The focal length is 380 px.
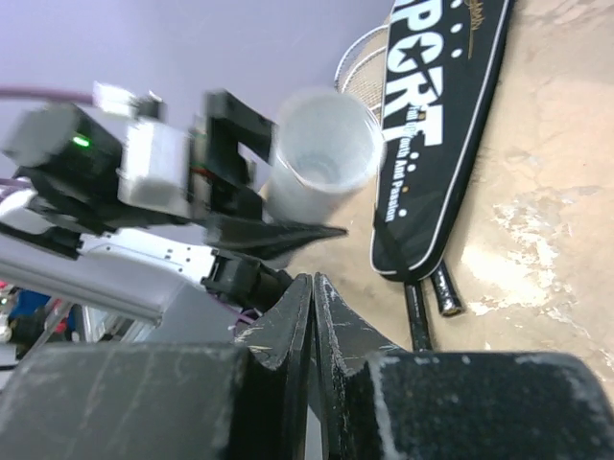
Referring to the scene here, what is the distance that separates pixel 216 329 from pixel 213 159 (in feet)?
1.777

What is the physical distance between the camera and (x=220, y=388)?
31 millimetres

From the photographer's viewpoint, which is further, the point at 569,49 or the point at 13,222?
the point at 569,49

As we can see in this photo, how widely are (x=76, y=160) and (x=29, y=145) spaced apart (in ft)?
0.127

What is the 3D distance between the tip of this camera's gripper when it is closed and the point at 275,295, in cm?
49.9

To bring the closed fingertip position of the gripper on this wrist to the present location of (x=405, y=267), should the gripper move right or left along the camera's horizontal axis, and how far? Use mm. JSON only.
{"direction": "right", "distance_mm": 120}

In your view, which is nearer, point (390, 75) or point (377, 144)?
point (377, 144)

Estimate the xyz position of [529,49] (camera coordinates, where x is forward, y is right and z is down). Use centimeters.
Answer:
(57.7, 33.2, -28.9)

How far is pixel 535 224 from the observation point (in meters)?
0.463

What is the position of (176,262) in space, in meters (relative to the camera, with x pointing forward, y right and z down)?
(0.568, -0.209, 0.040)

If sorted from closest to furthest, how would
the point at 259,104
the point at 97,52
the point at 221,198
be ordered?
the point at 221,198 < the point at 97,52 < the point at 259,104

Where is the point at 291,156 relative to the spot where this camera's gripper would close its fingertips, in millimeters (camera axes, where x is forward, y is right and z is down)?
(92, -14, -69)

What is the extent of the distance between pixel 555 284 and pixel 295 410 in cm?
46.2

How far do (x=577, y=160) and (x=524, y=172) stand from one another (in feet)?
0.195

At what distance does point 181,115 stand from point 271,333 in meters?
0.739

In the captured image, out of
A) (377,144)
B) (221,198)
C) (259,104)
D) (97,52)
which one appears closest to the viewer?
(377,144)

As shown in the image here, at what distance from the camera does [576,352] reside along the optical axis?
387mm

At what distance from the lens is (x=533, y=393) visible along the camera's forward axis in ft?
0.102

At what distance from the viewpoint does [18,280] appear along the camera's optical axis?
656 mm

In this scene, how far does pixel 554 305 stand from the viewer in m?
0.417

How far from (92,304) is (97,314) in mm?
504

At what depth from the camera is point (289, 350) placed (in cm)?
7.5

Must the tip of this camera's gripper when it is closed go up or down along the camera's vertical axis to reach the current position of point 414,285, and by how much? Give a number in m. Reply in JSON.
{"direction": "down", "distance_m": 0.048}

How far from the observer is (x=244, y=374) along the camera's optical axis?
34 mm

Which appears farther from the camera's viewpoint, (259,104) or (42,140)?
(259,104)

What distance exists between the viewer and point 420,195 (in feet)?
1.760

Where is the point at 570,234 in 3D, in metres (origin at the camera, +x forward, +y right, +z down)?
(0.436, 0.298, -0.002)
